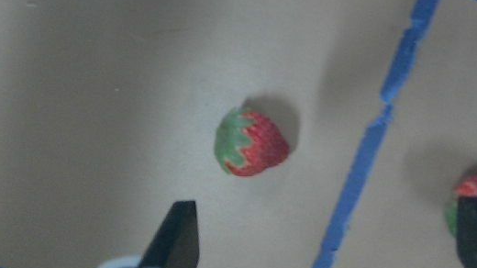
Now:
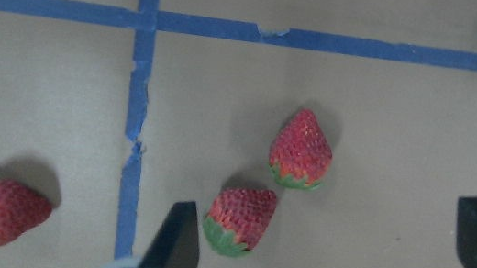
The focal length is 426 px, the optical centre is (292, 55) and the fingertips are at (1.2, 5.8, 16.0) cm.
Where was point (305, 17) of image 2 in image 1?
out of view
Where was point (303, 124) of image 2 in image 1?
out of view
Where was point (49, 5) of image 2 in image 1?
out of view
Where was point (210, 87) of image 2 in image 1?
out of view
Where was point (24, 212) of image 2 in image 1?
[273, 148]
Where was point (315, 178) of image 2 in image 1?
out of view
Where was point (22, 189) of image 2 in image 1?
[274, 126]
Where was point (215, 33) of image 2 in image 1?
out of view
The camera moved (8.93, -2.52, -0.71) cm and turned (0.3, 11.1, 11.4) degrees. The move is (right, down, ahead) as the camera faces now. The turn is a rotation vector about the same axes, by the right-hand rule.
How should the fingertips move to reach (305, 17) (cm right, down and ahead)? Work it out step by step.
In image 1: out of view, so can't triangulate
Depth ≈ 21.5 cm
Right of the camera = (x - centre x) * depth / focal length = (305 - 292) * 21.5 / 426 = 0.7 cm
Down from the camera = (y - centre y) * depth / focal length = (17 - 55) * 21.5 / 426 = -1.9 cm
From the fingertips = (right, down, depth) - fingertips = (0.7, -1.9, 21.5) - (1.2, 5.8, 16.0) = (-0.5, -7.7, 5.5) cm
If I closed now, would that point be between the fingertips? no
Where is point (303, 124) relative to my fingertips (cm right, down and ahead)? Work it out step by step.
In image 1: out of view, so can't triangulate
Depth ≈ 21.0 cm
Right of the camera = (x - centre x) * depth / focal length = (303 - 292) * 21.0 / 426 = 0.5 cm
Down from the camera = (y - centre y) * depth / focal length = (124 - 55) * 21.0 / 426 = 3.4 cm
From the fingertips = (right, down, depth) - fingertips = (0.5, 3.4, 21.0) - (1.2, 5.8, 16.0) = (-0.7, -2.4, 5.0) cm
If I closed now, would that point be between the fingertips? no
